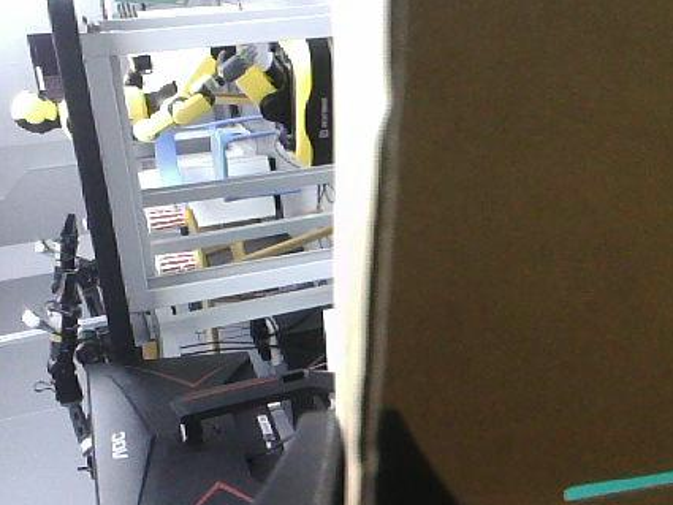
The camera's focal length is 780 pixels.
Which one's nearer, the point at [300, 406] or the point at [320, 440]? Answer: Closer: the point at [320, 440]
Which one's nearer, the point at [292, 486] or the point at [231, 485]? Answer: Closer: the point at [292, 486]
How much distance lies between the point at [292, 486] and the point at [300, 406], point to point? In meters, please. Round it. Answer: They're about 2.9 m apart.
